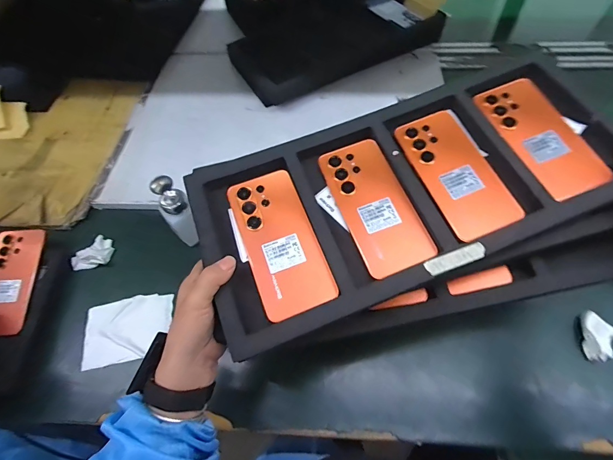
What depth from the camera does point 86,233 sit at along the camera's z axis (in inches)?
24.31

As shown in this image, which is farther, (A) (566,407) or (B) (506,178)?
(A) (566,407)

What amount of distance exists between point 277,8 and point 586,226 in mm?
804

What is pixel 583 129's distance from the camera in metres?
0.396

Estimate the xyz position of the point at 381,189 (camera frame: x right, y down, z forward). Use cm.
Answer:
(8.8, -4.7, 39.7)

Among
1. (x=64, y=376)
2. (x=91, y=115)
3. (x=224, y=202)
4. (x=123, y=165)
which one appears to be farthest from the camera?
(x=91, y=115)

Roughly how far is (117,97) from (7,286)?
1.558 ft

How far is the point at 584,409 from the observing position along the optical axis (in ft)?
1.497

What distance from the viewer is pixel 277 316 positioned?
1.124ft

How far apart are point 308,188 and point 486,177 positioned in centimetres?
20.6

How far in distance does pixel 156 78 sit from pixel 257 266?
654 millimetres

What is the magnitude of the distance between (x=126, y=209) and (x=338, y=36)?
600 mm

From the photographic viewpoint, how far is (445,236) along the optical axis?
0.364 metres

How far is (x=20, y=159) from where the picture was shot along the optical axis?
28.49 inches

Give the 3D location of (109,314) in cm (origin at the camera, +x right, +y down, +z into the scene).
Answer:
(-30.4, 13.0, 54.7)

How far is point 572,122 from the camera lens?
402mm

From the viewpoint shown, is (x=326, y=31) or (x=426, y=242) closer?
(x=426, y=242)

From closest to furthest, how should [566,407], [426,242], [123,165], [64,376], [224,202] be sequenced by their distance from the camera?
1. [426,242]
2. [224,202]
3. [566,407]
4. [64,376]
5. [123,165]

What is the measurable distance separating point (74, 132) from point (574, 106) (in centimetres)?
87.6

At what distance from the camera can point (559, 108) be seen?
1.351 feet

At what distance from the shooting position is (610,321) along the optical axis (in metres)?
0.493

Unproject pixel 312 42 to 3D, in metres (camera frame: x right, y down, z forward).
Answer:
(0.015, -0.432, 0.792)

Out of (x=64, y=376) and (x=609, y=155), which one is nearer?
(x=609, y=155)
